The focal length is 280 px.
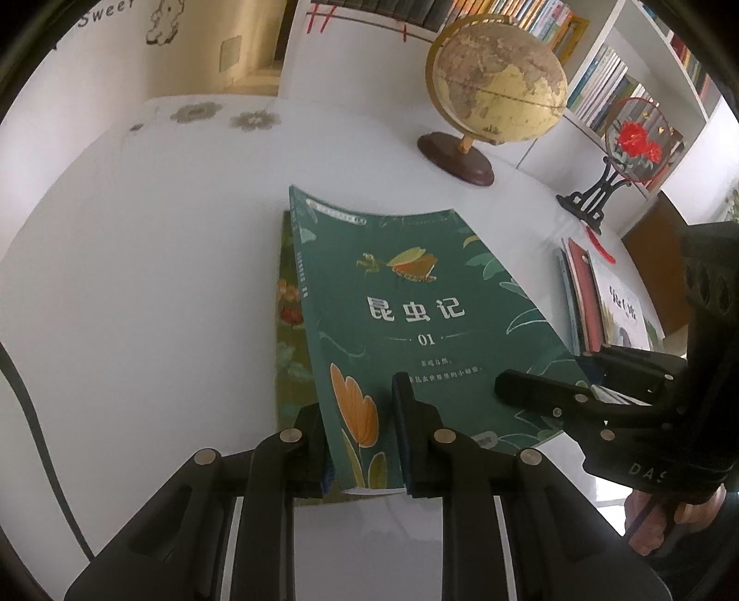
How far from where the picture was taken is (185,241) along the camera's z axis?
0.635ft

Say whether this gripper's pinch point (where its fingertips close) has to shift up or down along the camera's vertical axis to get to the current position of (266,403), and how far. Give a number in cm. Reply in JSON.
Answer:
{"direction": "down", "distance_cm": 2.2}

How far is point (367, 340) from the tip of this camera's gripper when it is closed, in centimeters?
2.8

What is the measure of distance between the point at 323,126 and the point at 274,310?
0.306m

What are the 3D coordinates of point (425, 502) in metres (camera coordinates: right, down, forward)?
(0.037, 0.124, 0.147)

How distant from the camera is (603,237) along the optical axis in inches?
20.39

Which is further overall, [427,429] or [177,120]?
[177,120]

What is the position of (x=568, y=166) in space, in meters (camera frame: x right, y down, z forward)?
(0.462, -0.324, 0.467)

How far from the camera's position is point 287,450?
0.071 meters

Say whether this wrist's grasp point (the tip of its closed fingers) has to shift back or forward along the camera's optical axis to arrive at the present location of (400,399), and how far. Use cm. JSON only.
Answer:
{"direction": "back", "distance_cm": 3.1}

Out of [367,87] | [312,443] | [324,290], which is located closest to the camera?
[312,443]

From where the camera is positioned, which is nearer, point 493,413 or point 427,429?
point 427,429

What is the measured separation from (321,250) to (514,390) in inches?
5.63

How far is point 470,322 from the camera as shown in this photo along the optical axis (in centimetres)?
17.1

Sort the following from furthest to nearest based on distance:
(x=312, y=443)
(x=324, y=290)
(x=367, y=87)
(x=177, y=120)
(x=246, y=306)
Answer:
(x=367, y=87)
(x=177, y=120)
(x=246, y=306)
(x=324, y=290)
(x=312, y=443)

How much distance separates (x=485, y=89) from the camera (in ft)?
0.774

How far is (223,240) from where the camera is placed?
0.204 meters

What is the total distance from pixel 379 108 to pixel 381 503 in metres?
0.542

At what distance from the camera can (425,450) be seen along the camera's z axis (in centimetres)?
7.4

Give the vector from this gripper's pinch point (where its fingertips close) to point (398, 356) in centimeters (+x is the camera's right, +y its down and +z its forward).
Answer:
(1.8, -0.8, 2.4)

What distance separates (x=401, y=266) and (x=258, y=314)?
10.5cm

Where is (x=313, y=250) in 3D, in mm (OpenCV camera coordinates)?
(-34, -37, 176)

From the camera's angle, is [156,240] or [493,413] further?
[156,240]

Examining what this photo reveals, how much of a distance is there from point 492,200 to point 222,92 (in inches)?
19.67

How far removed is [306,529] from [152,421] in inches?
4.36

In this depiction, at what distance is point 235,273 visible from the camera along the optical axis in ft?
0.633

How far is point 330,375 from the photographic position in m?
0.102
